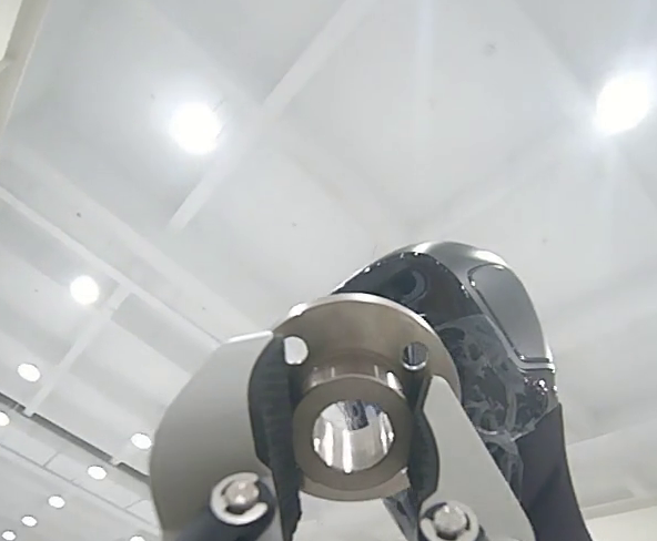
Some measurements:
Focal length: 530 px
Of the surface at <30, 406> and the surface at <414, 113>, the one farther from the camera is the surface at <30, 406>.
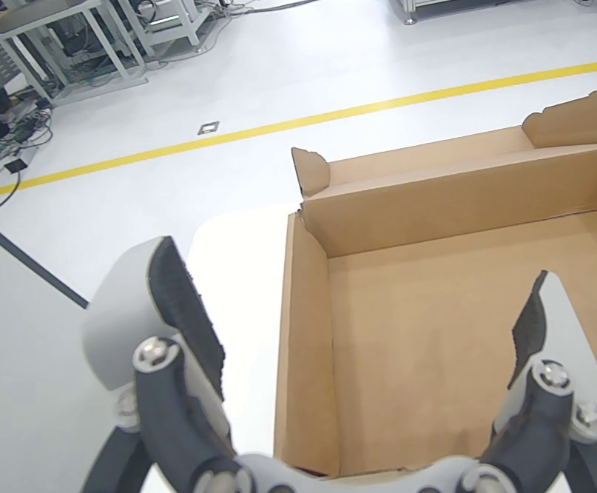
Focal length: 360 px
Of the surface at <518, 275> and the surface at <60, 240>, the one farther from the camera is the surface at <60, 240>.
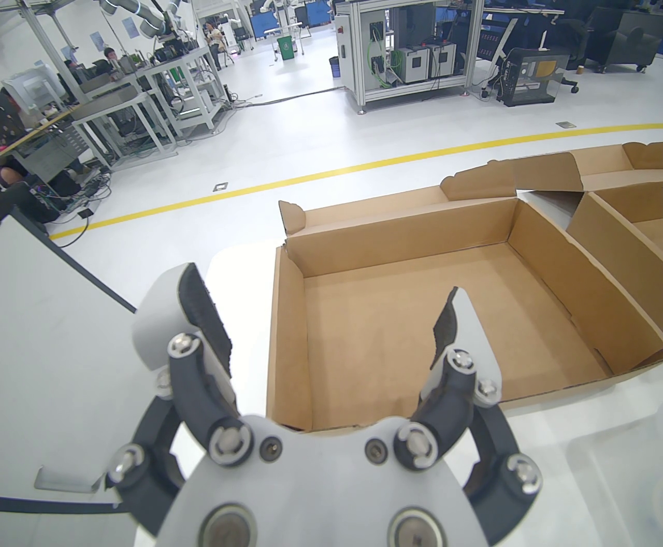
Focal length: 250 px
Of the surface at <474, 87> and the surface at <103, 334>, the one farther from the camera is the surface at <474, 87>.
